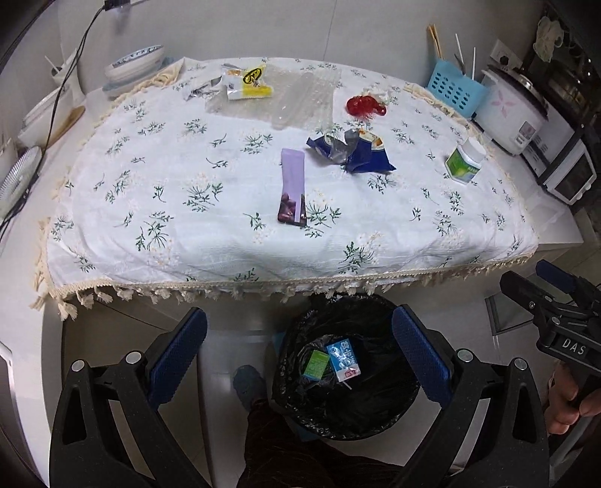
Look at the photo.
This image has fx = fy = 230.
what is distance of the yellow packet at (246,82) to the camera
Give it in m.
0.311 m
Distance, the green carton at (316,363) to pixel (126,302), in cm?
46.7 cm
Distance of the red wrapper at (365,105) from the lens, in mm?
320 mm
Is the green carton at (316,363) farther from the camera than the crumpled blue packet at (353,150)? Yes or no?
Yes
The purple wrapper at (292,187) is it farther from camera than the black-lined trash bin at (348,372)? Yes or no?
No
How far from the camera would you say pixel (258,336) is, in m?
0.919 m
